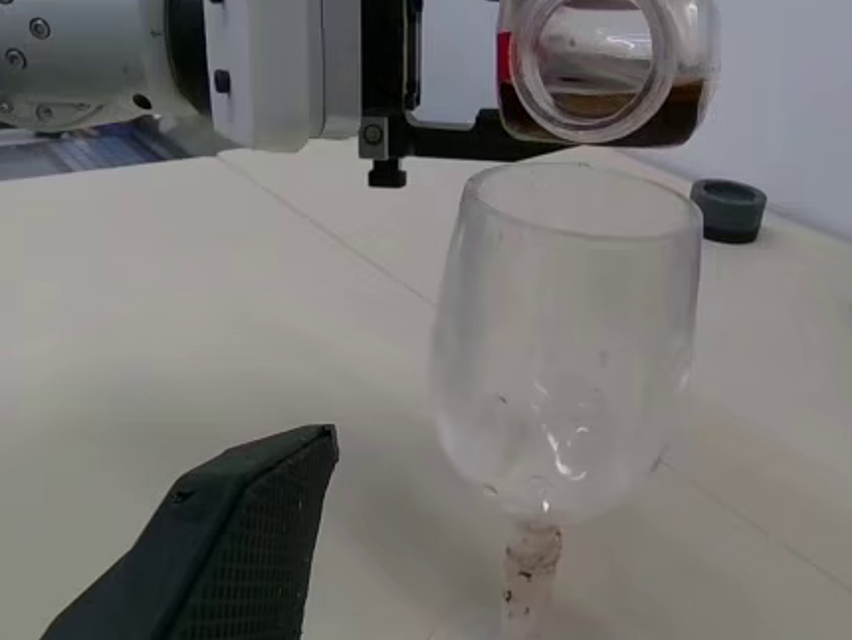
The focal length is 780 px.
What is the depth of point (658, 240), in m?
0.167
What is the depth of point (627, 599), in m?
0.308
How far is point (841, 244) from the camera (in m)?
0.663
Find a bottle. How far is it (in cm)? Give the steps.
Location: (639, 90)
Edges: (498, 55), (718, 55)
Apparent span = 718 − 498 = 220 px
True span ≈ 5.3 cm
Depth = focal length × true span / apparent span = 780 × 5.3 / 220 = 18.8 cm
